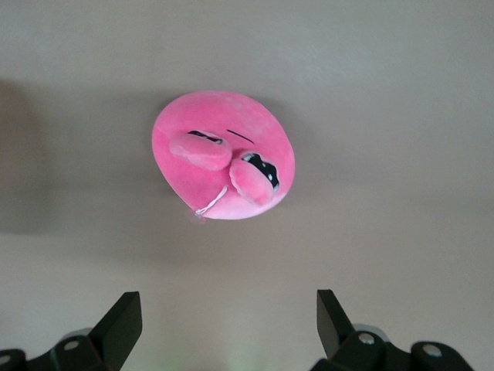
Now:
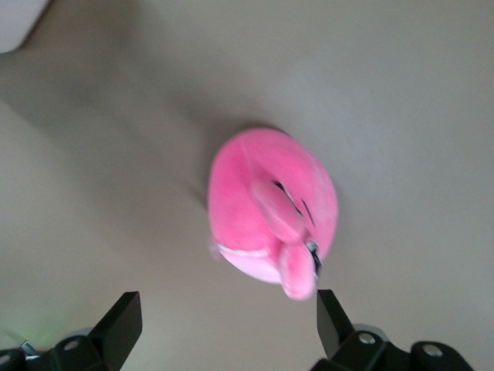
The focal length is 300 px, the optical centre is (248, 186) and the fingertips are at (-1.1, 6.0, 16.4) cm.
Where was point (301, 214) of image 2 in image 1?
[222, 140]
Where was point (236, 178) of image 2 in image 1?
[166, 153]
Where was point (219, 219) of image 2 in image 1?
[182, 193]
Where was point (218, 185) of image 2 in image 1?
[164, 170]
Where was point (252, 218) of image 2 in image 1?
[195, 172]
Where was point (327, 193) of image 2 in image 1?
[251, 110]
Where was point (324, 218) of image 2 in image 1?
[263, 130]
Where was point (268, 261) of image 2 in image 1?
[231, 194]
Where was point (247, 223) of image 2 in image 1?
[196, 179]
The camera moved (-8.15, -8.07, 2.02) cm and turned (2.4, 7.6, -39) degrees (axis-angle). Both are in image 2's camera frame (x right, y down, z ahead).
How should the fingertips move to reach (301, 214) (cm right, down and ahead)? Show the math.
Same point in image 1: (222, 140)
Lens distortion: small
With the camera's turn undone = (222, 140) rotated by (-2.4, -7.6, 39) degrees = (216, 132)
Disparity in x = 216 − 301 = -85 px
Pixels from centre = 216 − 248 = -32 px
Depth = (focal length × move right − pixels from centre × move ahead) / disparity = (300 × (-8.15) − (-32) × 2.02) / (-85) = (-2445 − (-64.64)) / (-85) = -2380.36 / (-85) = 28.0 cm
Right of the camera = (x − centre x) × depth / focal length = (301 − 248) × 28.0 / 300 = 4.9 cm
Down from the camera = (y − centre y) × depth / focal length = (214 − 186) × 28.0 / 300 = 2.6 cm
From the fingertips = (right, down, depth) − fingertips = (4.9, 2.6, 28.0) − (-1.1, 6.0, 16.4) = (6.0, -3.4, 11.6) cm
Would the fingertips close on that exact spot? no
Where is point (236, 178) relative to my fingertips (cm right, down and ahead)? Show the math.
Same point in image 1: (166, 153)
Lens distortion: small
With the camera's turn undone = (166, 153) rotated by (-2.4, -7.6, 39) degrees = (162, 105)
Disparity in x = 162 − 236 = -74 px
Pixels from centre = 162 − 248 = -86 px
Depth = (focal length × move right − pixels from centre × move ahead) / disparity = (300 × (-8.15) − (-86) × 2.02) / (-74) = (-2445 − (-173.72)) / (-74) = -2271.28 / (-74) = 30.7 cm
Right of the camera = (x − centre x) × depth / focal length = (236 − 248) × 30.7 / 300 = -1.2 cm
Down from the camera = (y − centre y) × depth / focal length = (178 − 186) × 30.7 / 300 = -0.8 cm
From the fingertips = (right, down, depth) − fingertips = (-1.2, -0.8, 30.7) − (-1.1, 6.0, 16.4) = (-0.1, -6.8, 14.3) cm
Would the fingertips close on that exact spot? no
